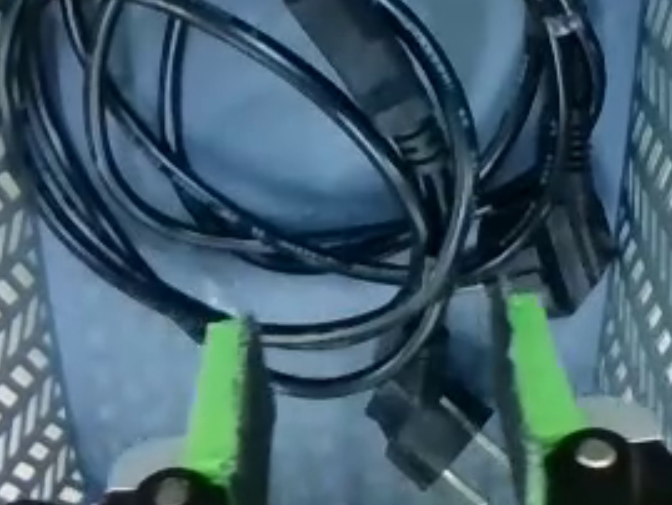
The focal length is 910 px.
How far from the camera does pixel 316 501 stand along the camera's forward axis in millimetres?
360

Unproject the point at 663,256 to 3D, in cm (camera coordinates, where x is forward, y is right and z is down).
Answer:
(22.4, 8.4, 0.2)

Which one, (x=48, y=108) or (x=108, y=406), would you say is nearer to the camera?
(x=48, y=108)

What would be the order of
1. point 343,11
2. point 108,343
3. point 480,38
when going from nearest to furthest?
point 343,11
point 480,38
point 108,343

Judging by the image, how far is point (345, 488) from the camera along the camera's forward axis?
355 millimetres

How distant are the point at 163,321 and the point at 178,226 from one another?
5.1 centimetres

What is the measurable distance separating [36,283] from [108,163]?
68 millimetres

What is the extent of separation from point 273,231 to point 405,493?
0.410 ft

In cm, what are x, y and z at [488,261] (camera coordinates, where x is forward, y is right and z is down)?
(26.8, 4.5, 0.3)

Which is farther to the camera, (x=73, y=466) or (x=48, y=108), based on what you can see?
(x=73, y=466)

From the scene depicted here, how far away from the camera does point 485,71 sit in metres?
0.27

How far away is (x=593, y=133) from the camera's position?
0.27 meters

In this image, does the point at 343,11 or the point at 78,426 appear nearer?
the point at 343,11

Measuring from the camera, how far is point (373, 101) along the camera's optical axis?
0.24m

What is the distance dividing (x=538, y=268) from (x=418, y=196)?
52 millimetres

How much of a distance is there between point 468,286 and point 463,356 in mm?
29

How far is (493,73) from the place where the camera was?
269mm

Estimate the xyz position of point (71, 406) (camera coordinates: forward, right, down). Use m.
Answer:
(0.358, -0.108, 0.064)

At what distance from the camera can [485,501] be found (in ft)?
1.10

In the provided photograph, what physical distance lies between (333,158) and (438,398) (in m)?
0.09

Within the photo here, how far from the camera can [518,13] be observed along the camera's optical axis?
0.850ft

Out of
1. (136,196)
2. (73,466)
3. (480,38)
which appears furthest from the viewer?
(73,466)

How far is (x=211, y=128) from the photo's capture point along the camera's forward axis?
0.968 feet
